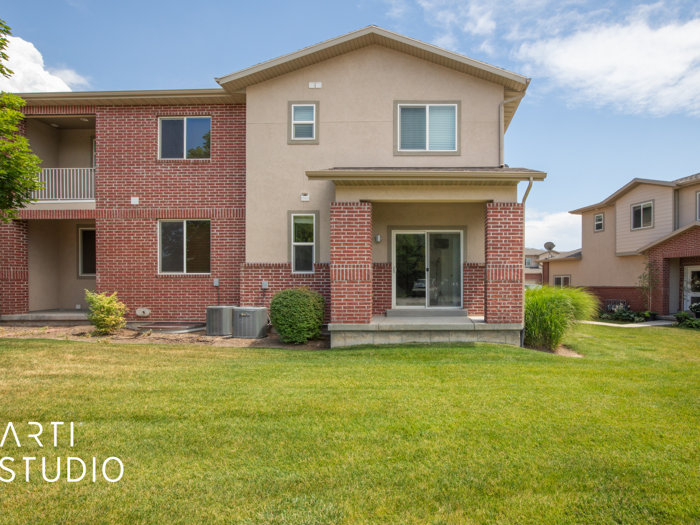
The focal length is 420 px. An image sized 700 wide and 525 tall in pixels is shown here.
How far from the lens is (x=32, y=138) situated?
13.1 meters

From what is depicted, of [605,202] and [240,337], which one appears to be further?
[605,202]

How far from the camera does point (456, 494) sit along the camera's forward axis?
121 inches

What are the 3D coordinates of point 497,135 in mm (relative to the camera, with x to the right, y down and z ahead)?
(3883, -3337, 10752)

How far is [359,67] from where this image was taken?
11.2 meters

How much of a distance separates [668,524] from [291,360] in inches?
243

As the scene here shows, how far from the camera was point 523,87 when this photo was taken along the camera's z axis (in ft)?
35.3

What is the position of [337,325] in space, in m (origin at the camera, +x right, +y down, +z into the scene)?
(-0.26, 1.40, 9.24)

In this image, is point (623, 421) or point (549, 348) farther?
point (549, 348)

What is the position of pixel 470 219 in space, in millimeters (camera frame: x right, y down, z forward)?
(3231, -1153, 10981)

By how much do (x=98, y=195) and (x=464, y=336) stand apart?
11020mm

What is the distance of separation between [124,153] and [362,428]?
1152cm

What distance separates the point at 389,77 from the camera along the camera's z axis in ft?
36.5

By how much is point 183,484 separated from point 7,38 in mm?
10391

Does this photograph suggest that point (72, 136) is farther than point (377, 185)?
Yes

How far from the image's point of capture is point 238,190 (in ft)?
39.6

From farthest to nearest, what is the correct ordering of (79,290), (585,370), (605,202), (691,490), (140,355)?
(605,202), (79,290), (140,355), (585,370), (691,490)

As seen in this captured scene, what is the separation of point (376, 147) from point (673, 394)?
8.26m

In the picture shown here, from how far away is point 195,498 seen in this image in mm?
3069

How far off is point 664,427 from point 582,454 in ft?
4.58

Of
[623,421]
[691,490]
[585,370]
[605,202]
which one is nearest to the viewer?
[691,490]

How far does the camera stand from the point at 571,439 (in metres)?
3.99

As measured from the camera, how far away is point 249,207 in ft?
37.2
